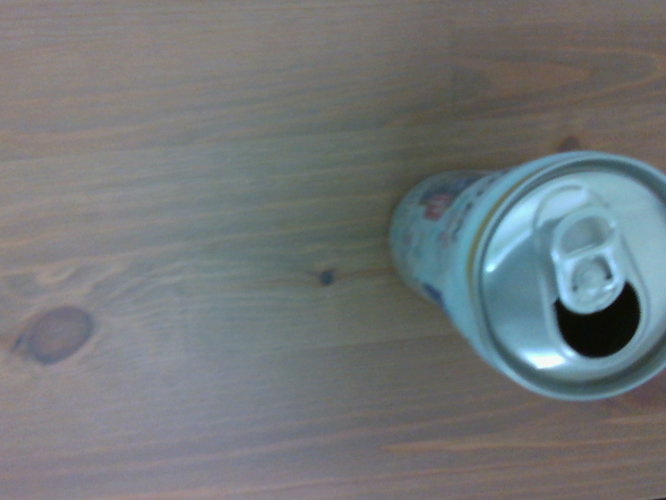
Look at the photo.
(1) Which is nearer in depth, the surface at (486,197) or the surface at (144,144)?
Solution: The surface at (486,197), by the look of it.
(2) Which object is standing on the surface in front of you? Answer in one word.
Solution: Can
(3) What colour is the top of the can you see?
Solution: The top of the can is silver.
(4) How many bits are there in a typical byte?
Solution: Eight bits
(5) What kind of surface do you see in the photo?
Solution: It is a brown wooden surface with visible grain and knots.
